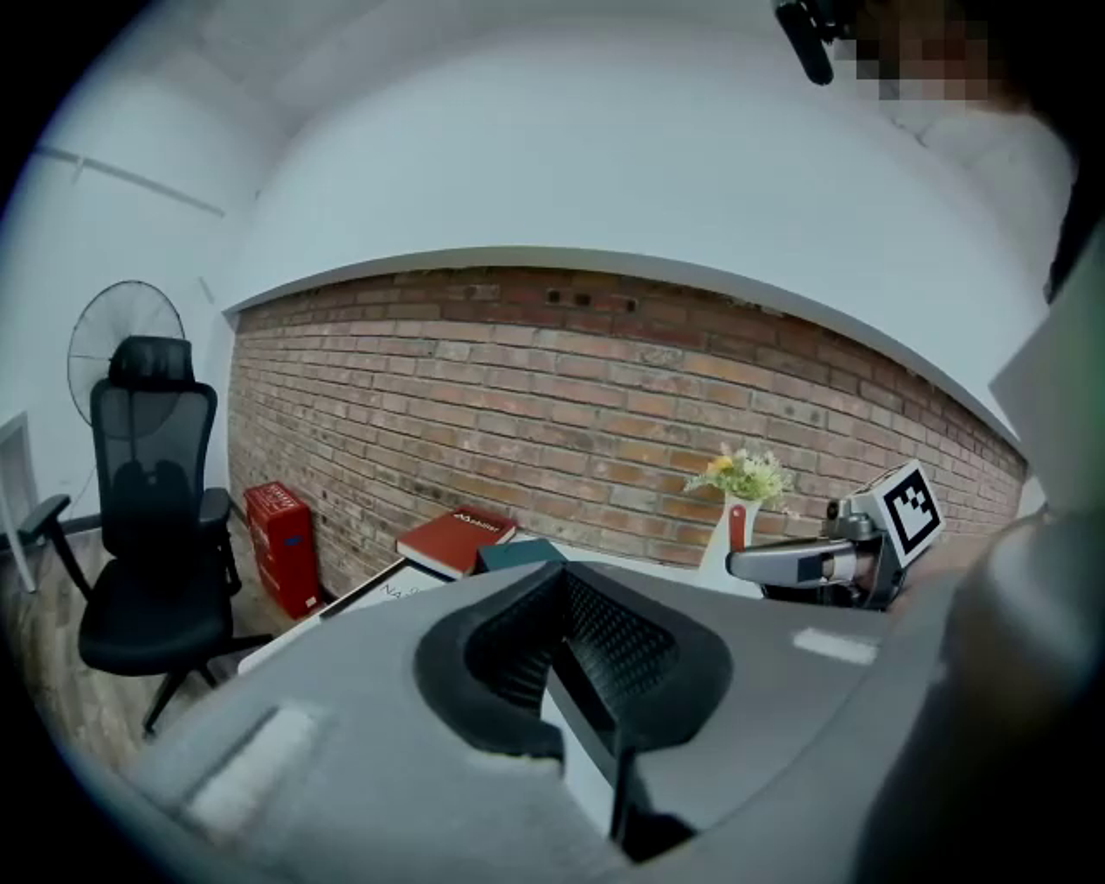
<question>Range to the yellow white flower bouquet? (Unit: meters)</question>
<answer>Approximately 0.445 metres</answer>
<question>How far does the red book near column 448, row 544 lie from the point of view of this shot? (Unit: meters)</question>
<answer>Approximately 0.495 metres</answer>
